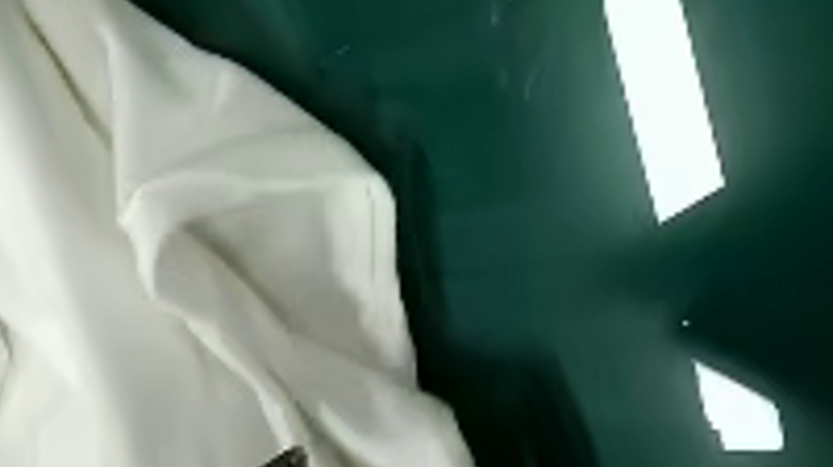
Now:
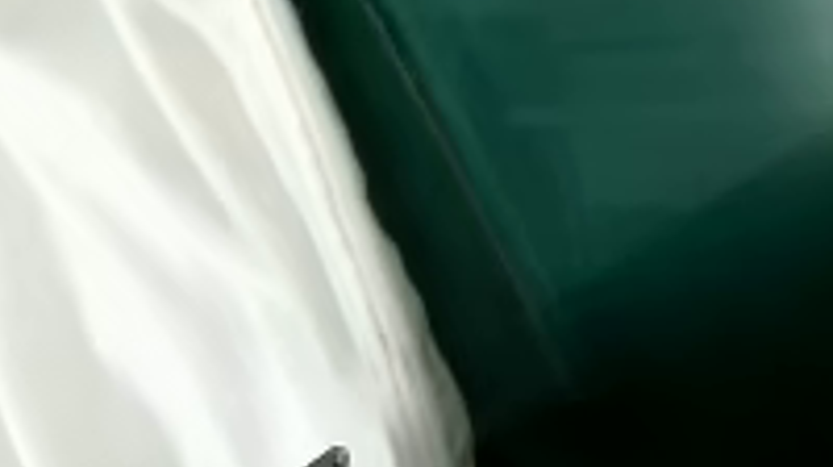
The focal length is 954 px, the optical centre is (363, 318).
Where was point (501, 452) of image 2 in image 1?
moved
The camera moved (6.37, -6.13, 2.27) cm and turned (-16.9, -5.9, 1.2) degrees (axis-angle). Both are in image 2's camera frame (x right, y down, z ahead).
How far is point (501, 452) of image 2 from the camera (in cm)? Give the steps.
Match in image 1: it moved, so can't triangulate
Estimated depth: about 15.6 cm
